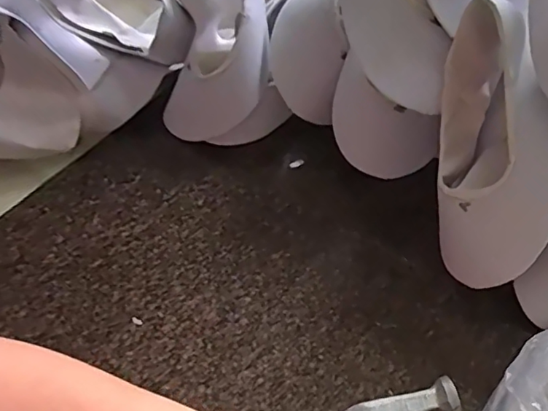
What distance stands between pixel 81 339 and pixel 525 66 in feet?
1.204

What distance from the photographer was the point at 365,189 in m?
0.452

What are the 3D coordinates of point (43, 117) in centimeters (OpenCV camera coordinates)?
(-18.9, -7.0, 50.2)

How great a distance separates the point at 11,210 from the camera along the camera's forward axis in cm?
48.5

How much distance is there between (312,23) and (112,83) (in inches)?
7.42

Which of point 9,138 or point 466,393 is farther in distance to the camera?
point 9,138

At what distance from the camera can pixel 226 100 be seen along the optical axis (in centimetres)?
47.3

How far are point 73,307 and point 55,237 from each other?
0.068 metres

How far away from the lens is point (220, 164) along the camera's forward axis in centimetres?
49.5

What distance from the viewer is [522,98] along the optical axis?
0.324m

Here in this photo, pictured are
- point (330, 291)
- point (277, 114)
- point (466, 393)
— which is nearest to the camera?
point (466, 393)

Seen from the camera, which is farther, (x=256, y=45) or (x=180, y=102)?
(x=180, y=102)

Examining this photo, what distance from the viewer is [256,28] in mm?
451

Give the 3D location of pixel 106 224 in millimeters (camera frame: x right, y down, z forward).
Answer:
(-134, 19, 467)

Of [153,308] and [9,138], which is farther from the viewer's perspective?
[9,138]

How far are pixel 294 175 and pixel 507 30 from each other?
0.709ft

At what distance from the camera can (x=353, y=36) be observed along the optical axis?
41.5 centimetres

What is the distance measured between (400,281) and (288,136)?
0.183m

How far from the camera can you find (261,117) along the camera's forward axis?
1.617 ft

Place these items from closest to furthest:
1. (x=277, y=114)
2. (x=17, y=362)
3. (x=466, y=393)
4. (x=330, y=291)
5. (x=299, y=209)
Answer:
(x=17, y=362), (x=466, y=393), (x=330, y=291), (x=299, y=209), (x=277, y=114)

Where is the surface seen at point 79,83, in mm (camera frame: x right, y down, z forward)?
(-160, -100, 506)

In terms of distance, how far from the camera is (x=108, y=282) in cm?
43.4
